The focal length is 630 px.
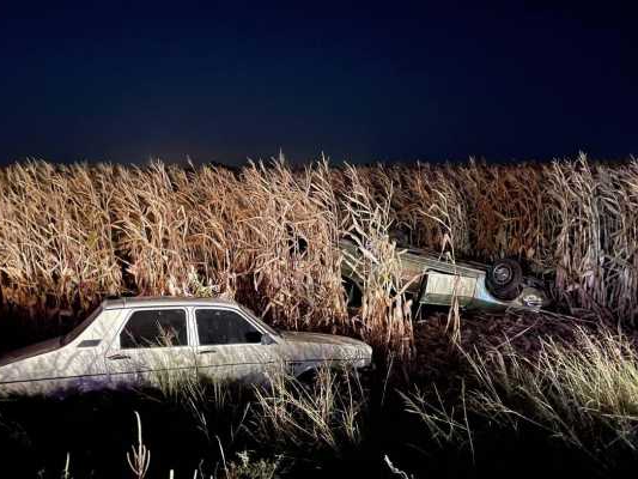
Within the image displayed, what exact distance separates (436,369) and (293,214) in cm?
265

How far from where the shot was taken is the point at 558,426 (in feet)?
13.9

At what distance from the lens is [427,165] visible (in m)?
15.6

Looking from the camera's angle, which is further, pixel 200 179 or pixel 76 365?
pixel 200 179

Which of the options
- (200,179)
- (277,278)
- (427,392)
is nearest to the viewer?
(427,392)

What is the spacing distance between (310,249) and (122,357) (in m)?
2.92

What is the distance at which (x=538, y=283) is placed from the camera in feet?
29.9

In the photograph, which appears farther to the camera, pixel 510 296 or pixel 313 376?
pixel 510 296

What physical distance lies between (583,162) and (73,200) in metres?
7.47

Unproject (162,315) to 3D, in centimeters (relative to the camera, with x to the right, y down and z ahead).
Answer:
(-143, 69, 575)

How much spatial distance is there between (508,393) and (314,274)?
3556 mm

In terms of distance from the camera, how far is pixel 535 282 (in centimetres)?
910

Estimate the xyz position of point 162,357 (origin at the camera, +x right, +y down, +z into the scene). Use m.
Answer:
(-1.38, 1.04, 5.57)

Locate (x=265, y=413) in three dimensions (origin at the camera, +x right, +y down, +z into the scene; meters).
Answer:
(-0.40, 1.31, 4.75)

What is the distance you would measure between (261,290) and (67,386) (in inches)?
125

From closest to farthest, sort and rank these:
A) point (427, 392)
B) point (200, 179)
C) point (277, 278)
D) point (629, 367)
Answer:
point (629, 367), point (427, 392), point (277, 278), point (200, 179)

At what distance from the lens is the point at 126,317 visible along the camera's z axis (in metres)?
5.63

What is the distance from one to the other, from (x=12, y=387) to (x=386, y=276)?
3869mm

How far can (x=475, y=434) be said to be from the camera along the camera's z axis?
448 cm

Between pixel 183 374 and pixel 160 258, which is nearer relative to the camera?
pixel 183 374

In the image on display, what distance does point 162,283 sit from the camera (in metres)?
8.24

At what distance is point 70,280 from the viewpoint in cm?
852

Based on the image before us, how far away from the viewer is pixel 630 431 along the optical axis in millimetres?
3751
